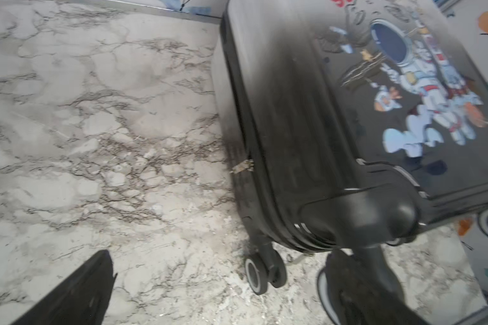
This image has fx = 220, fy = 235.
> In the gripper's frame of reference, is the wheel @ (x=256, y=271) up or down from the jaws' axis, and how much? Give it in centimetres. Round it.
24 cm down
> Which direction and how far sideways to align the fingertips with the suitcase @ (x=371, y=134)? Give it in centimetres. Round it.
14 cm right
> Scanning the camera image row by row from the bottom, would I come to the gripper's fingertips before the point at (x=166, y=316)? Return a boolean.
false
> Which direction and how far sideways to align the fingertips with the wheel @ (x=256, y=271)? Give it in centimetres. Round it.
7 cm right
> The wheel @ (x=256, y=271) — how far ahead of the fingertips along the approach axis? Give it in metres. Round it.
about 0.15 m
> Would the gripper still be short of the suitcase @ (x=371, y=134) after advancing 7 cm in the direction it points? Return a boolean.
true
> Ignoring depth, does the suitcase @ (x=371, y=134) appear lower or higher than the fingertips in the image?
higher
